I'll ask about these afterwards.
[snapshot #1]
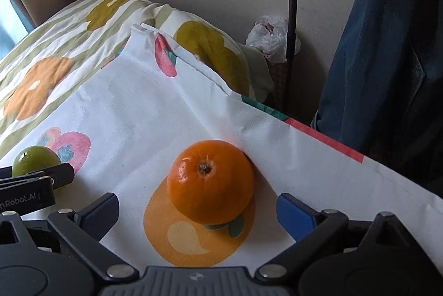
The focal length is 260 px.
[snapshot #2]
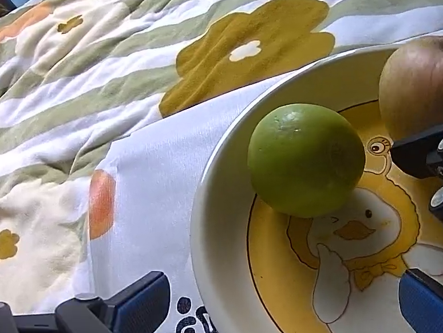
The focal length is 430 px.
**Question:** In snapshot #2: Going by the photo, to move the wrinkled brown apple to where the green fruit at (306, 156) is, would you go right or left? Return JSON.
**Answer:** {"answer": "left"}

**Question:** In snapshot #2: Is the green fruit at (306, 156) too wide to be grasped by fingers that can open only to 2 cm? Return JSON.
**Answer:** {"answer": true}

